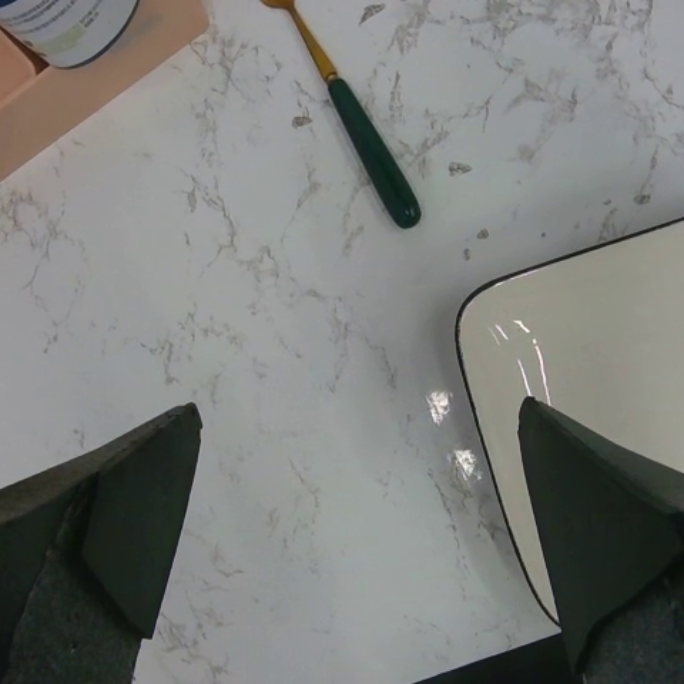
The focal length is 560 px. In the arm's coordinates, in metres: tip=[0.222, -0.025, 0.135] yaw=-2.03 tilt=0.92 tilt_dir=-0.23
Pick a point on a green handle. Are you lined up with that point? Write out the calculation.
Green handle: pixel (391, 184)
Where the gripper would land if lowered vertically: (433, 383)
Error right in the image ≈ -0.018 m
Error up in the image ≈ 0.095 m
Image right, in the arm's axes = (cos(yaw), sin(yaw)) = (cos(-2.03), sin(-2.03)) = (-0.443, -0.896)
Image up, in the arm's axes = (-sin(yaw), cos(yaw)) = (0.896, -0.443)
Move = error right * image right + error up * image up = -0.018 * (-0.443, -0.896) + 0.095 * (0.896, -0.443) = (0.093, -0.026) m
Target = tip + move = (0.222, -0.025) + (0.093, -0.026) = (0.315, -0.051) m
Length of the move = sqrt(0.093^2 + (-0.026)^2) = 0.097 m
Lined up (within 0.02 m)? 0.097 >= 0.02, so no
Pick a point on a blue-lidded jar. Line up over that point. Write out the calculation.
Blue-lidded jar: pixel (67, 32)
Where the gripper would land if lowered vertically: (433, 383)
Error right in the image ≈ -0.149 m
Error up in the image ≈ 0.156 m
Image right, in the arm's axes = (cos(yaw), sin(yaw)) = (cos(-2.03), sin(-2.03)) = (-0.443, -0.896)
Image up, in the arm's axes = (-sin(yaw), cos(yaw)) = (0.896, -0.443)
Move = error right * image right + error up * image up = -0.149 * (-0.443, -0.896) + 0.156 * (0.896, -0.443) = (0.206, 0.064) m
Target = tip + move = (0.222, -0.025) + (0.206, 0.064) = (0.428, 0.039) m
Length of the move = sqrt(0.206^2 + 0.064^2) = 0.216 m
Lined up to begin with (within 0.02 m)? 0.216 >= 0.02, so no
